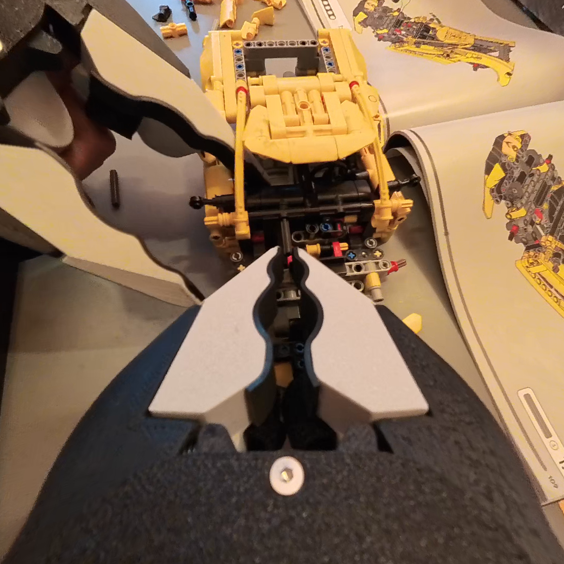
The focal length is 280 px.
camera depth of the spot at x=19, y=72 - 110 millimeters.
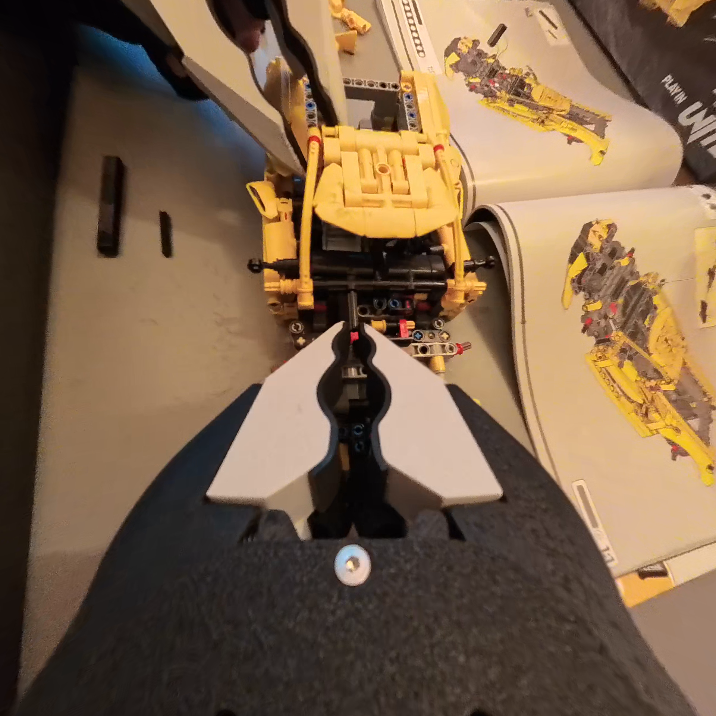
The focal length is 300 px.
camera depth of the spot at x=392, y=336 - 164 millimeters.
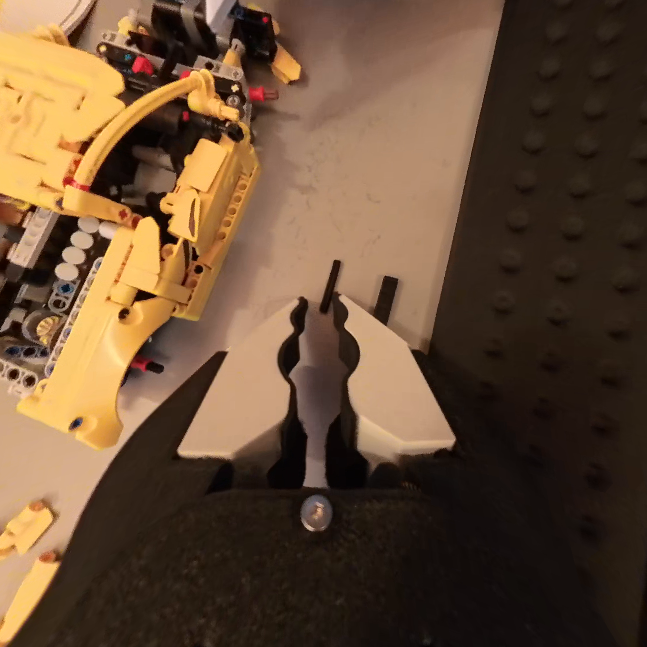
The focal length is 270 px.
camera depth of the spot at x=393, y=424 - 70 millimeters.
